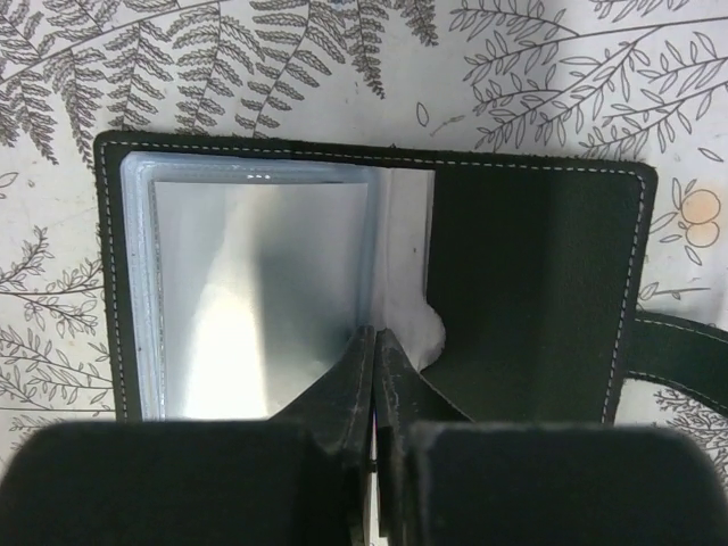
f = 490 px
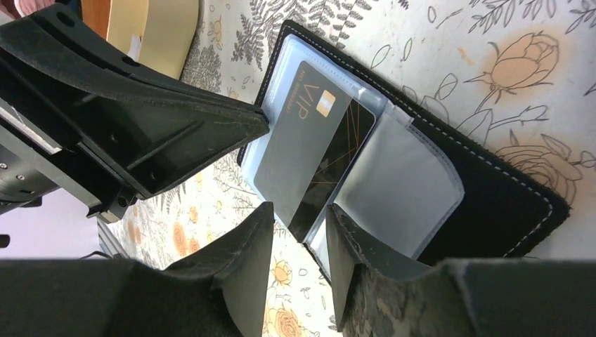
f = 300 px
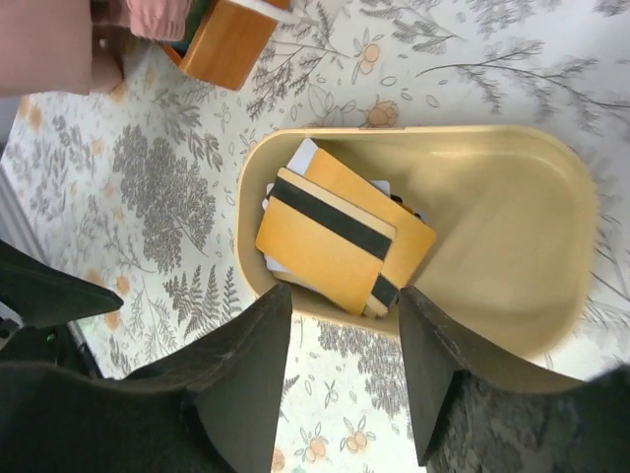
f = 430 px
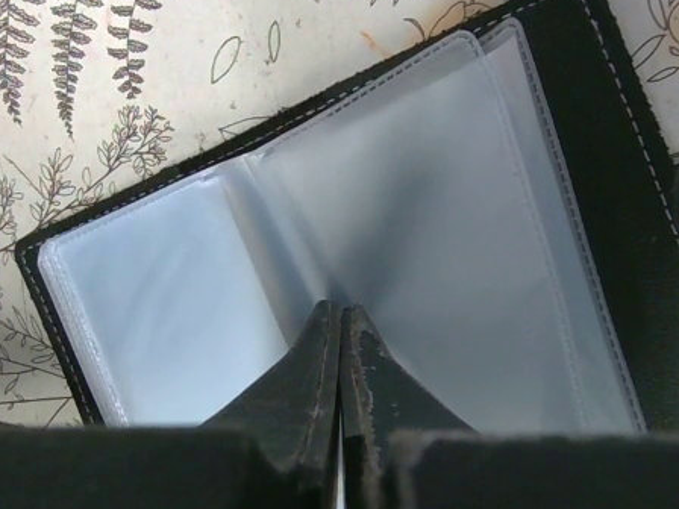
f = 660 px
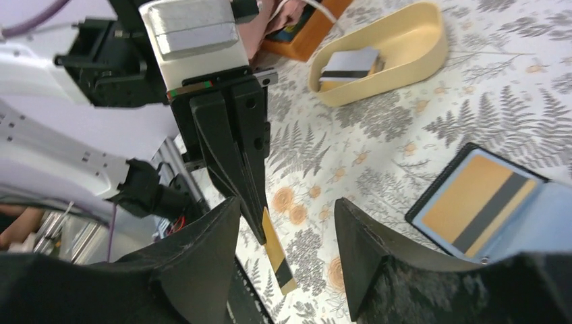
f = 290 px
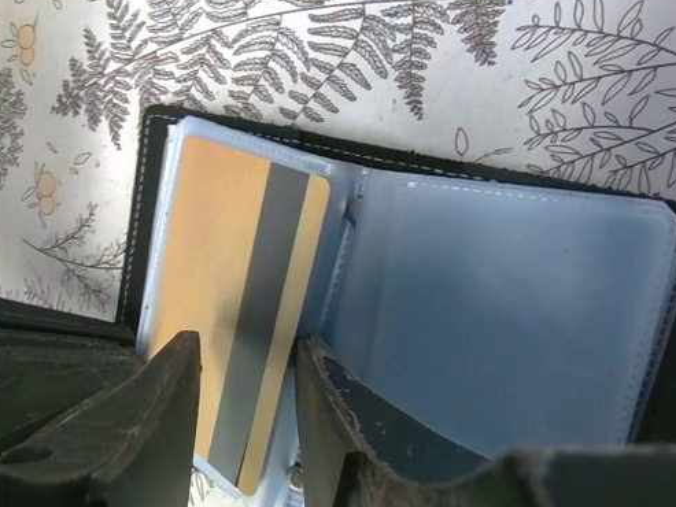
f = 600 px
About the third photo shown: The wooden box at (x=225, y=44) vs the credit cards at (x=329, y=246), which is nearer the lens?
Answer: the credit cards
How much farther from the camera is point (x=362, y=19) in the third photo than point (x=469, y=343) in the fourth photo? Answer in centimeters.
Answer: 12 centimeters
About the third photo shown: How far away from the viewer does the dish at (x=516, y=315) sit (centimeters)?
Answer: 20 centimeters
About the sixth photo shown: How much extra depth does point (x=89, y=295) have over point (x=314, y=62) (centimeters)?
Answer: 4 centimeters
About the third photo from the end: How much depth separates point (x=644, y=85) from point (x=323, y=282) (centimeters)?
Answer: 2 centimeters
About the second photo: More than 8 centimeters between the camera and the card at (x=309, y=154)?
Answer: yes
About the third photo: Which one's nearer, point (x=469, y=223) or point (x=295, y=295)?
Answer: point (x=469, y=223)
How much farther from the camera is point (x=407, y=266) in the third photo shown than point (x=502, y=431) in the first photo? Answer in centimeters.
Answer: 18 centimeters
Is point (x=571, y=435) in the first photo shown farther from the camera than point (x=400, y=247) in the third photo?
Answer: no
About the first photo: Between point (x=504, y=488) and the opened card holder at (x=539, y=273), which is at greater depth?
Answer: the opened card holder at (x=539, y=273)
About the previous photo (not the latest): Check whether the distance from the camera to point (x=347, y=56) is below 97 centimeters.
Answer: yes
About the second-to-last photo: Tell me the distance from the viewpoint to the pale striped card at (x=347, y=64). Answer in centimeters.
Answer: 43 centimeters
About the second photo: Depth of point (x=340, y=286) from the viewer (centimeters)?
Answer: 9 centimeters
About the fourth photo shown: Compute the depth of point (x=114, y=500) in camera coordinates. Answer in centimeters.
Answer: 3 centimeters
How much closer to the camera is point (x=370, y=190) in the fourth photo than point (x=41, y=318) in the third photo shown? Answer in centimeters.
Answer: 13 centimeters
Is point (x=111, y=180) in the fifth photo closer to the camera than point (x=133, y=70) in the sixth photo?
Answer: no
